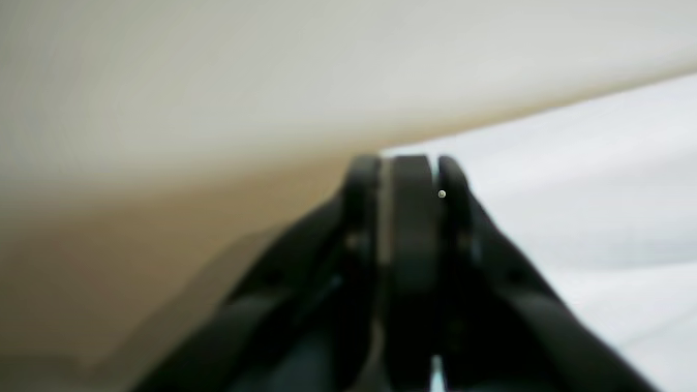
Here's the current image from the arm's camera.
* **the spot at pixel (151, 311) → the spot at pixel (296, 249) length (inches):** 3.8
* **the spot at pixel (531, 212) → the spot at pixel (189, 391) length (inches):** 5.0
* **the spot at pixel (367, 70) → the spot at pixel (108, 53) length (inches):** 3.0
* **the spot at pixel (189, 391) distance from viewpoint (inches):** 2.6
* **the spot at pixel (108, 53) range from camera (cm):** 17.3
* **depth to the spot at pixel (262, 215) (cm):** 17.6
